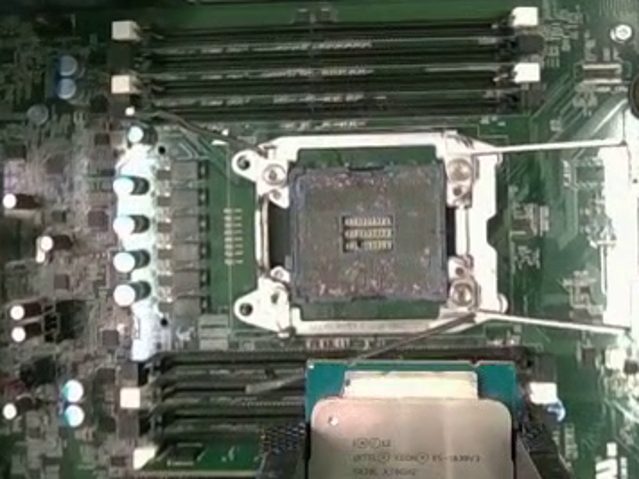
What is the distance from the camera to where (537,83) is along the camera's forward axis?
25.0cm

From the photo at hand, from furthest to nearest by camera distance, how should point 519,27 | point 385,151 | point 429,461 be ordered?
point 385,151 > point 519,27 > point 429,461

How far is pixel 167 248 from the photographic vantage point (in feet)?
0.919

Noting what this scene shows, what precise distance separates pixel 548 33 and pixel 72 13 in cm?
18.7

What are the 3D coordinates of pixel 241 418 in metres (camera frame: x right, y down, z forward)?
(-0.029, 0.067, 0.279)

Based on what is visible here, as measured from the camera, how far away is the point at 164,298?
0.926 feet

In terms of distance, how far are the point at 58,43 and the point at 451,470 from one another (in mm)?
224

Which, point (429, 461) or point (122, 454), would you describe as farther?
point (122, 454)

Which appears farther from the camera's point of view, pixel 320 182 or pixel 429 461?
pixel 320 182

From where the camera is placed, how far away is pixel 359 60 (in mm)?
269

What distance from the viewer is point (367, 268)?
272 mm

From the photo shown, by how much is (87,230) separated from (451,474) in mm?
185

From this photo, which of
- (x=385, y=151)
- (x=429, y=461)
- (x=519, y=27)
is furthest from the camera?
(x=385, y=151)

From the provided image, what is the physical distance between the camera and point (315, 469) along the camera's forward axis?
0.516 ft

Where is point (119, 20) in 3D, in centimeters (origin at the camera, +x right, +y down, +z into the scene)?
(-7.9, -8.7, 27.9)

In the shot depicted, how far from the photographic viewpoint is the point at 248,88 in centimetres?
27.4

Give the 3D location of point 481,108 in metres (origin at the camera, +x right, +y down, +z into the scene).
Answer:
(0.062, -0.050, 0.264)

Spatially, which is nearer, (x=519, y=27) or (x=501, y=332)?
(x=519, y=27)

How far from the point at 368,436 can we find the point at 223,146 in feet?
0.500

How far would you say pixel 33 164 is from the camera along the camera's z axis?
0.937 ft

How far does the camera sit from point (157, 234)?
0.925 feet

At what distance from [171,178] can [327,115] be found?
0.065 meters

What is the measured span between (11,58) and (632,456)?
0.937ft
